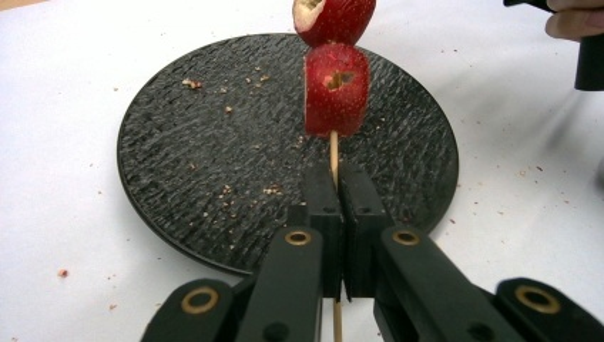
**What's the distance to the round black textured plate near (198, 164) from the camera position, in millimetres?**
Approximately 183 mm

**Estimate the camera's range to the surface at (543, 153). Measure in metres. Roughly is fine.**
Approximately 0.23 m

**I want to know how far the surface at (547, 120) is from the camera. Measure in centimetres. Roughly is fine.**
Approximately 26 cm

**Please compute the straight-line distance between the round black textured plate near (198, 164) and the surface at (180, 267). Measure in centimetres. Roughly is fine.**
Approximately 6 cm

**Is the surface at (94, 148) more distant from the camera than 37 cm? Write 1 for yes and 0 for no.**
0

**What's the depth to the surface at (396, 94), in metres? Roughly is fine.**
Approximately 0.23 m

